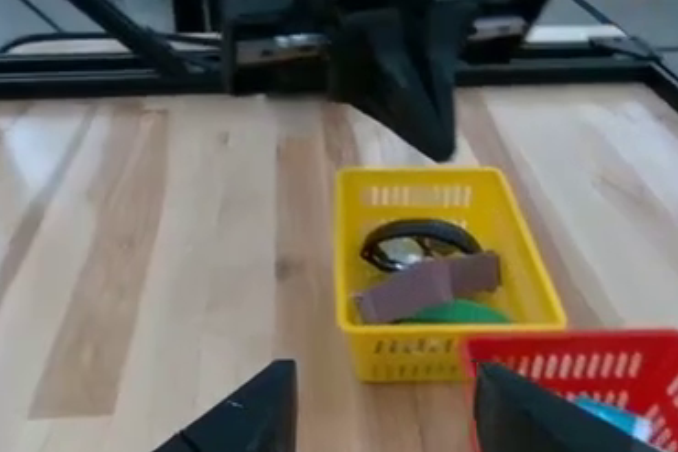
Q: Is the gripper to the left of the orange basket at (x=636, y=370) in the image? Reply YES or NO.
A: YES.
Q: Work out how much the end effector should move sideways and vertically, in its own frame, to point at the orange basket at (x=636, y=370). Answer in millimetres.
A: right 140, down 88
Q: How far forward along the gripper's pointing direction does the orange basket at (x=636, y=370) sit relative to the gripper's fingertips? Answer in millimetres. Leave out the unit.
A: 164
